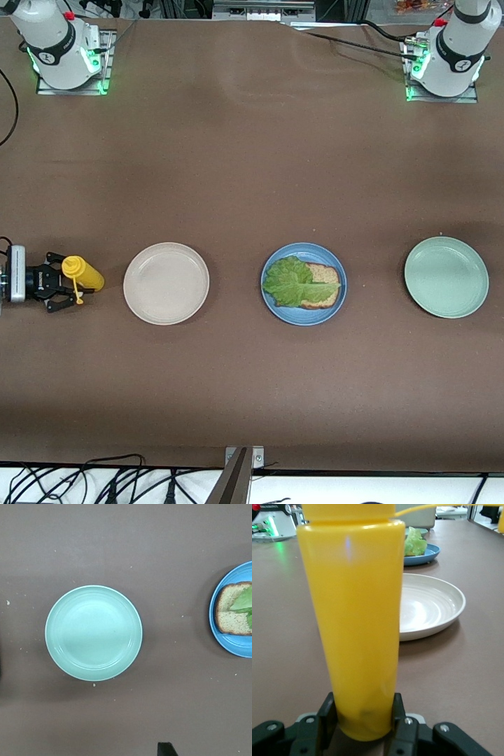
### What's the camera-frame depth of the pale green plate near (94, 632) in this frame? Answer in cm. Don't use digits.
Fifty-eight centimetres

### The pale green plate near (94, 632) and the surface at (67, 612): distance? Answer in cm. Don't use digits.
Seven centimetres

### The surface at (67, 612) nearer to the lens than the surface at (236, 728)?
Yes

